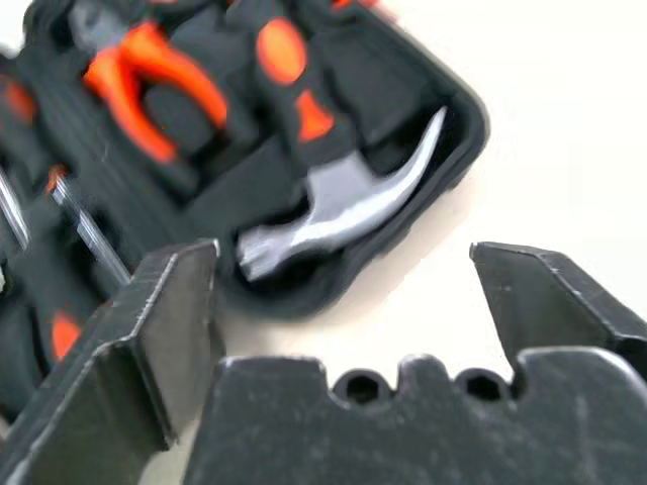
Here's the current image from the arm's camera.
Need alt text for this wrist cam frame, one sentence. A robot gripper hovers near a black case of orange and black hand tools on a white surface.
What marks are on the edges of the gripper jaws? light scuffs and worn edges
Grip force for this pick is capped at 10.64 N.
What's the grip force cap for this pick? The grip force is capped at 10.64 N.
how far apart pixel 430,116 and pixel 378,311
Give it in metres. 0.086
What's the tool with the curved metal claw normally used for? driving and pulling nails
